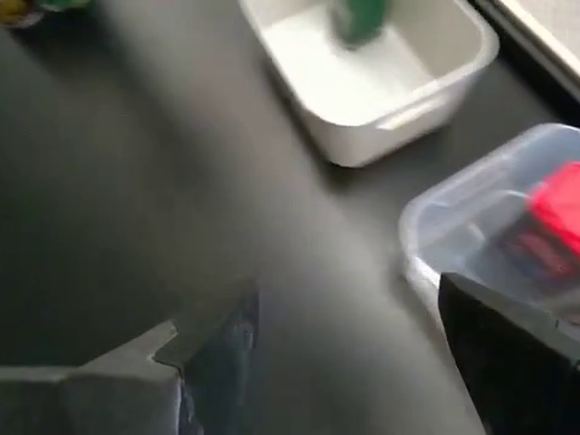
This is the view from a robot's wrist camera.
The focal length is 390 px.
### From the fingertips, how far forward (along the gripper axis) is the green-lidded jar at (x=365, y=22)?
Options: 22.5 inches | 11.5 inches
11.5 inches

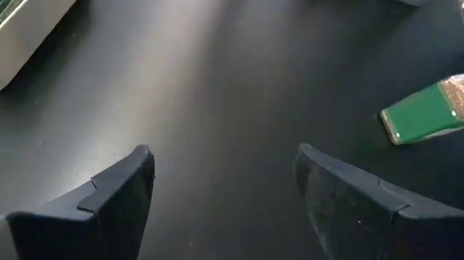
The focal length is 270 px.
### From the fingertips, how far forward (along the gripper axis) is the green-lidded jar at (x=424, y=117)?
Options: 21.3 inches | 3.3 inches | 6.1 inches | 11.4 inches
6.1 inches

